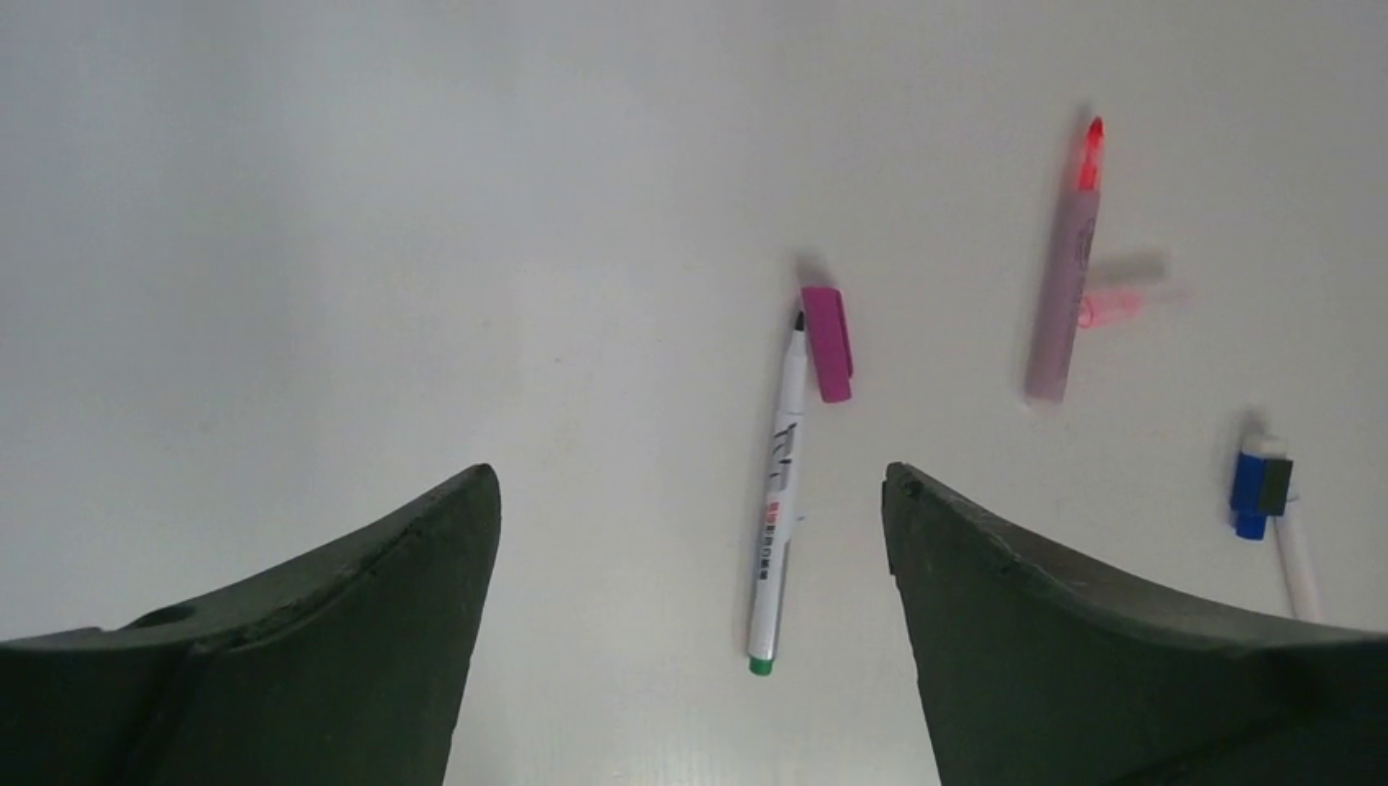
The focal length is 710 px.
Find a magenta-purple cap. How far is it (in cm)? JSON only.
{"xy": [822, 298], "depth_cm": 24.4}
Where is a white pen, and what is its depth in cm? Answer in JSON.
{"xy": [783, 474], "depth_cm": 25.9}
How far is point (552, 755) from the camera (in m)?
0.270
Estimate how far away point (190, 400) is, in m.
0.239
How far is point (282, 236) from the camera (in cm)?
23.3
